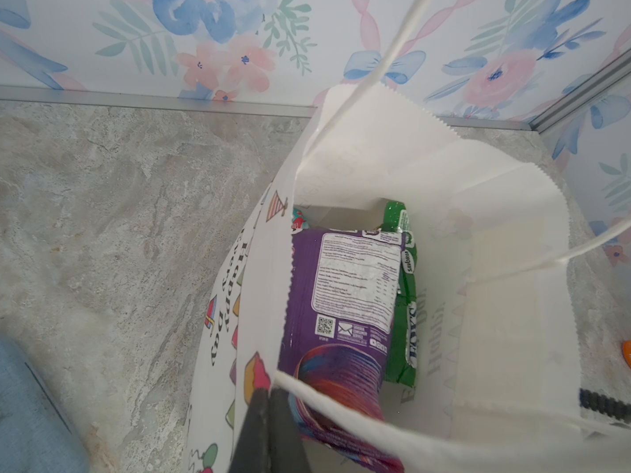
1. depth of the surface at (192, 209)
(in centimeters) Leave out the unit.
36.9
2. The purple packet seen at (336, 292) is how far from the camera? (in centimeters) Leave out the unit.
20.5
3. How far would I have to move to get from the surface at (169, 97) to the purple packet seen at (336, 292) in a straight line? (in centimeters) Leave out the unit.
39.0
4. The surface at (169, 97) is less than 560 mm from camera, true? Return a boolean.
True
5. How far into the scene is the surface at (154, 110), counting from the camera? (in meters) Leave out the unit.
0.397
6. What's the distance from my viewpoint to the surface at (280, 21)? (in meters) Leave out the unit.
0.394
